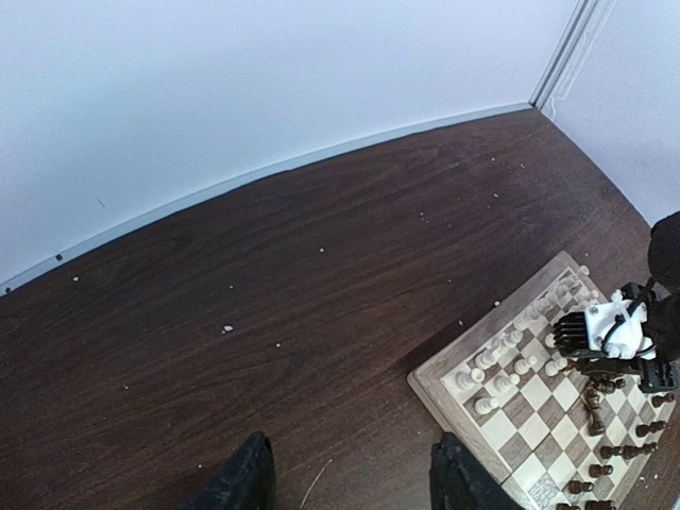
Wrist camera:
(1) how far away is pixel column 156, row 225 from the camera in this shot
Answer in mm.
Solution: 403 mm
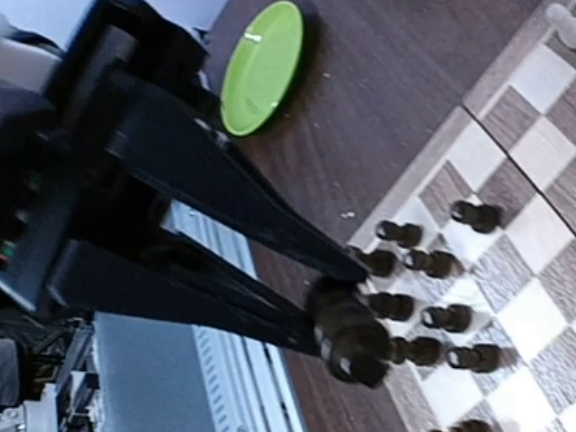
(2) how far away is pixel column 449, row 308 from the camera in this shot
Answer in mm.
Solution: 262 mm
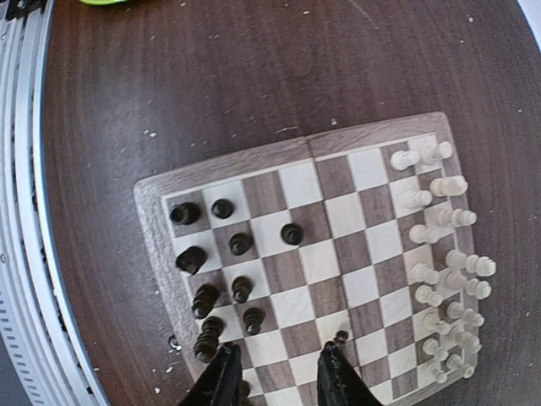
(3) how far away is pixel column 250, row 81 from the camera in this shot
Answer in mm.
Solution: 241 mm
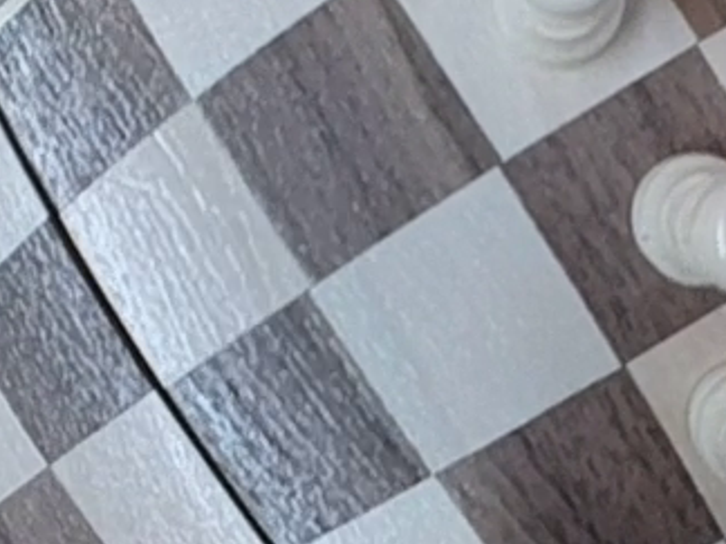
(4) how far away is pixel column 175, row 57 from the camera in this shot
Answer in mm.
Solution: 101 mm
